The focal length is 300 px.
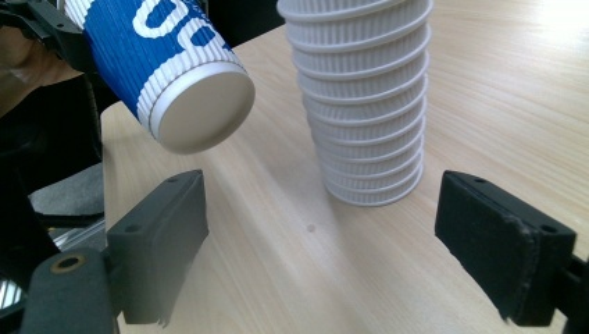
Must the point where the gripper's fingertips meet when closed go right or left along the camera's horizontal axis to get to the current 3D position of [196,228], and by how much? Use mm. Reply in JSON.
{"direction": "left", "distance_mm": 38}

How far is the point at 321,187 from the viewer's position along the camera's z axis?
0.806 ft

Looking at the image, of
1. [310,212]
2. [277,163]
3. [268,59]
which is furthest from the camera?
[268,59]

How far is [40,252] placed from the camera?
407 mm

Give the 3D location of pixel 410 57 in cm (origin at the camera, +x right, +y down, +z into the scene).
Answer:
(5.8, -5.4, 14.8)

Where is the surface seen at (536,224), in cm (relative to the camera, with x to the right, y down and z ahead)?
(5.3, 1.3, 6.5)

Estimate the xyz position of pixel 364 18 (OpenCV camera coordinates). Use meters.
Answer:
(0.031, -0.065, 0.132)

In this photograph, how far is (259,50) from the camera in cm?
48.9

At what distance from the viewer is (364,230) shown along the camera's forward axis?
8.18 inches

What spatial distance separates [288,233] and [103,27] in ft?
0.539

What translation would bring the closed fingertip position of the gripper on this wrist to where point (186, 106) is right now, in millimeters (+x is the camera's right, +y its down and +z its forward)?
(-58, -34, 27)

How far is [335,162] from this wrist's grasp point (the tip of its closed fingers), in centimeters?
9.2

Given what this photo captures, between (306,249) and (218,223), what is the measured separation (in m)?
0.079

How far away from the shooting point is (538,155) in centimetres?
21.7

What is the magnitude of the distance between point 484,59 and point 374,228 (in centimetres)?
24.3

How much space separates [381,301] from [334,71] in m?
0.130

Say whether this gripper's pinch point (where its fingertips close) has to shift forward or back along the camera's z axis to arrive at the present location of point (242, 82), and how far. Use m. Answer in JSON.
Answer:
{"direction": "forward", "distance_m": 0.040}

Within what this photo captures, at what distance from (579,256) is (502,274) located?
14.3 cm

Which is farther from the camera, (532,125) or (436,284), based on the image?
(532,125)

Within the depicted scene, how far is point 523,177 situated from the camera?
20.7 centimetres

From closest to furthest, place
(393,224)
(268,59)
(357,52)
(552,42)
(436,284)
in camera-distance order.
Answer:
1. (357,52)
2. (436,284)
3. (393,224)
4. (552,42)
5. (268,59)

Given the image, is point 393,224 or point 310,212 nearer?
point 393,224

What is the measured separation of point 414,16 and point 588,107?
0.203 metres

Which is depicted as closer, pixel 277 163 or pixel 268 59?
pixel 277 163

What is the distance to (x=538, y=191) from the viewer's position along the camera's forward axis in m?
0.197

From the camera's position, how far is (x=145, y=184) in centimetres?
30.8

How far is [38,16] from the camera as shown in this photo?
0.148 metres
